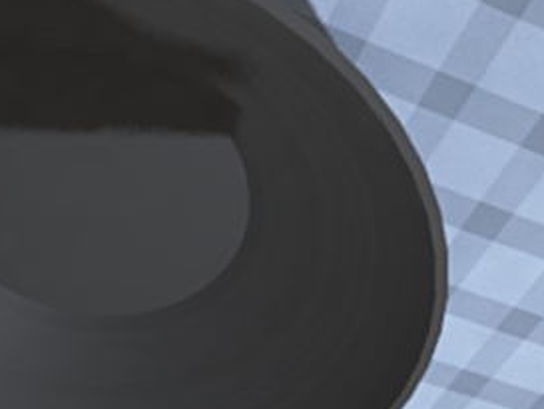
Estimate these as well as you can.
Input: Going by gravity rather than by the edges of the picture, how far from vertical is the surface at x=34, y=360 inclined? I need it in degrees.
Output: about 52 deg
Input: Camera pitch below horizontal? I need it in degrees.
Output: about 53 deg
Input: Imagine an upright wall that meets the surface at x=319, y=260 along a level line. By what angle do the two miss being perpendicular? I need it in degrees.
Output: about 40 deg
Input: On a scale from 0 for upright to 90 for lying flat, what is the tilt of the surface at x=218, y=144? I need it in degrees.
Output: about 89 deg
